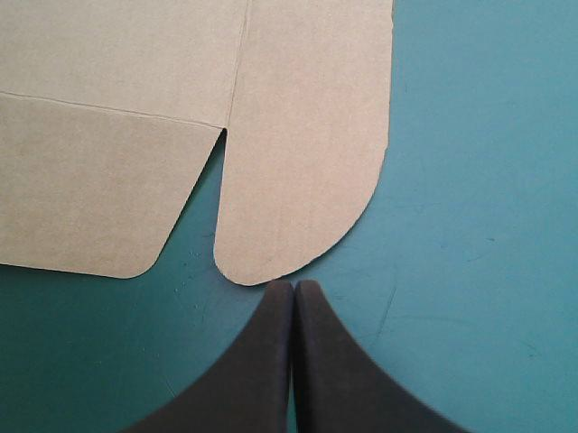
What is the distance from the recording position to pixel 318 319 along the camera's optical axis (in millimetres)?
96

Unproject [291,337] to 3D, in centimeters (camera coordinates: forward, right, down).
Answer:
(10.1, 0.1, 3.2)

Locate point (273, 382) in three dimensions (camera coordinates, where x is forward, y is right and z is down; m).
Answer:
(0.073, -0.002, 0.030)

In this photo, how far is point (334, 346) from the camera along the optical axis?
0.280 ft

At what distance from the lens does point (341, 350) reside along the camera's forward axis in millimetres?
84

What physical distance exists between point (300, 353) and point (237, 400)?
0.032 m

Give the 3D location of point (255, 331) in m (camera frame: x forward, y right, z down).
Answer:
(0.091, -0.007, 0.028)

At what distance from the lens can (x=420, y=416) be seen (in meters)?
0.063

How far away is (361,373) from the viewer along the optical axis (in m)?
0.077

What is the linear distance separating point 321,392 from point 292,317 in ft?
0.097

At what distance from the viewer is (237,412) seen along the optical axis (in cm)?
6.3

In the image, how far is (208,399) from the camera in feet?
0.221

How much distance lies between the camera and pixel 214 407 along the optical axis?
0.213 feet

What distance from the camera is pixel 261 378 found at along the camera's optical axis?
0.074 metres
